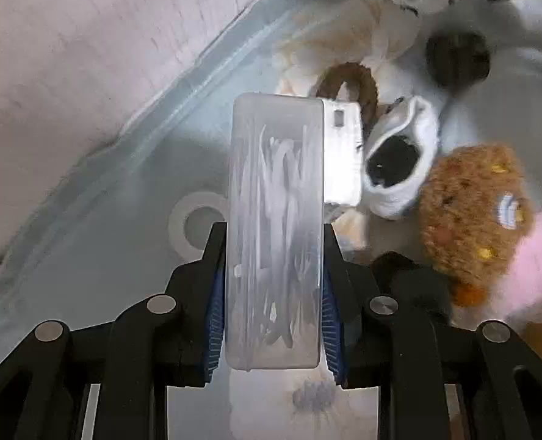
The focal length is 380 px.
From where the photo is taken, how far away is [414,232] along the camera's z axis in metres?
0.15

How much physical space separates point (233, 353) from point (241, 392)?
0.07 metres

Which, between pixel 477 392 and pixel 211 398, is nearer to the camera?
pixel 477 392

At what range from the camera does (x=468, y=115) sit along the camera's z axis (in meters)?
0.16

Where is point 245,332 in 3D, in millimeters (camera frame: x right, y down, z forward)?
(-7, 30, 98)

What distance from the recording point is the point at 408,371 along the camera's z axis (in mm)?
63

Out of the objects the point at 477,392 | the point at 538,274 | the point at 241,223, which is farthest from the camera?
the point at 538,274

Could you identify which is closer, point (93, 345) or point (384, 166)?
point (93, 345)

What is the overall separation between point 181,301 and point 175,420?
0.11 metres

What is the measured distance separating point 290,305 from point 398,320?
3.1 centimetres

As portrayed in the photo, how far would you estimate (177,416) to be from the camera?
0.16 m

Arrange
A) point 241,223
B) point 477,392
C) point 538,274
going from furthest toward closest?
point 538,274
point 241,223
point 477,392

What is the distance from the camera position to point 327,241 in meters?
0.11

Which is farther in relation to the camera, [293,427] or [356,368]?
[293,427]

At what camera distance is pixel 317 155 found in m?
0.10

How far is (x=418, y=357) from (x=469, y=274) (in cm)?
9.1

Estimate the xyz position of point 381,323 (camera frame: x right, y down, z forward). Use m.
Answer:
(0.023, 0.022, 0.075)

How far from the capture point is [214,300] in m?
0.09

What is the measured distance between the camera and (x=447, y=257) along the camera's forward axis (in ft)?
0.47

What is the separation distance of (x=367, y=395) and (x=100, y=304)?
0.438 ft

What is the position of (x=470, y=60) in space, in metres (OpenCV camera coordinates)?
(0.102, -0.077, 0.158)

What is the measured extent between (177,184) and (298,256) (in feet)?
0.33

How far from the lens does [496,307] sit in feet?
0.46
